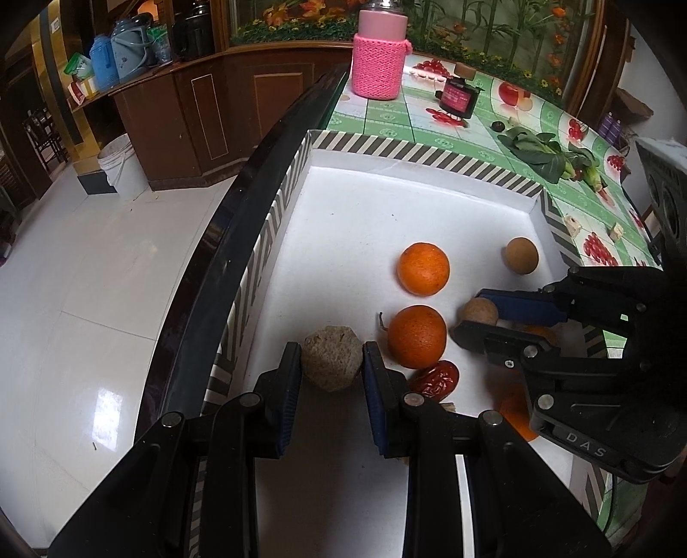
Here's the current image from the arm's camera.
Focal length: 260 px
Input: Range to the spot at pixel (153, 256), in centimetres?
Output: 107.3 cm
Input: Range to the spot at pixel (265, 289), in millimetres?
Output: 146 mm
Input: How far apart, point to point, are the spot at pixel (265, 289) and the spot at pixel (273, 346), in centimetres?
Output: 3.3 cm
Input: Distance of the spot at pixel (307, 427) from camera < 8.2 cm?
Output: no
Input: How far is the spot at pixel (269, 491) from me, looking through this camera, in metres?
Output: 0.094 m
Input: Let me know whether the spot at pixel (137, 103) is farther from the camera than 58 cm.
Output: yes
